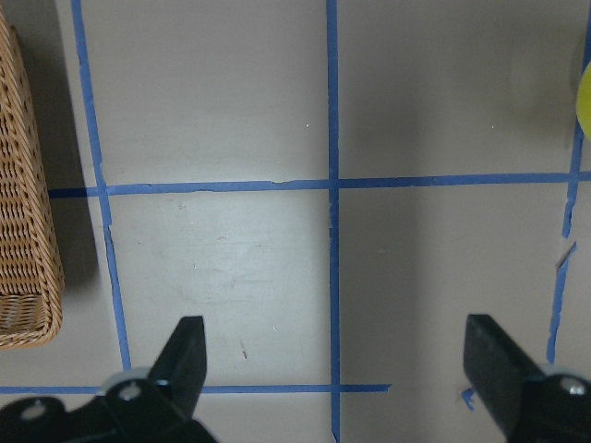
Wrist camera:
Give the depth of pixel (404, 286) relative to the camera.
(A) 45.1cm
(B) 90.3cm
(A) 45.1cm
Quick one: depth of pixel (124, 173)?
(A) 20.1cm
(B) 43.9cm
(B) 43.9cm
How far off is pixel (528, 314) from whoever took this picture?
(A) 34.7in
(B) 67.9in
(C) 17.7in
(C) 17.7in
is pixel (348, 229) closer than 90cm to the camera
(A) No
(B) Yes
(B) Yes
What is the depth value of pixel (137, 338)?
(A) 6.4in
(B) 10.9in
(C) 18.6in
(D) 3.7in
(C) 18.6in
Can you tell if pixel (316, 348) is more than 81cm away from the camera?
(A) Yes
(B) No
(B) No
